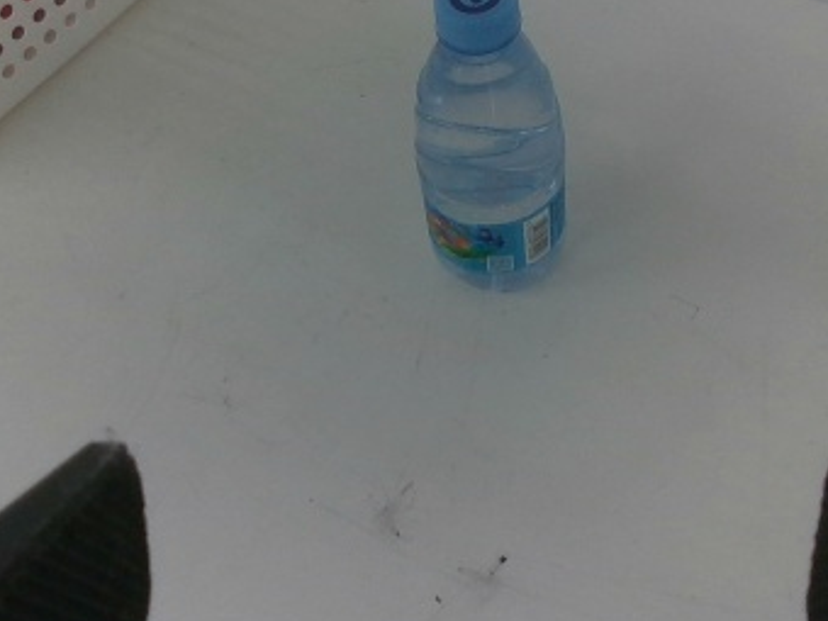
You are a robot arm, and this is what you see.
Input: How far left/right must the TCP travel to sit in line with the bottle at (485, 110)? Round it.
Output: 2 centimeters right.
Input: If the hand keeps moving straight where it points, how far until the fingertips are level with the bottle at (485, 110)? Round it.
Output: ~33 centimeters.
